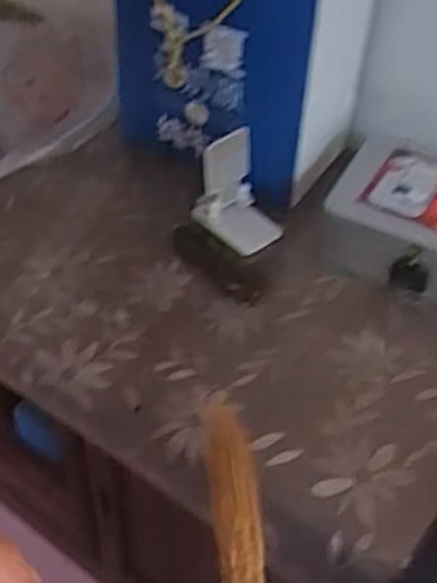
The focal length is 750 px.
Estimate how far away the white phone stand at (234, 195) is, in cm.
94.1
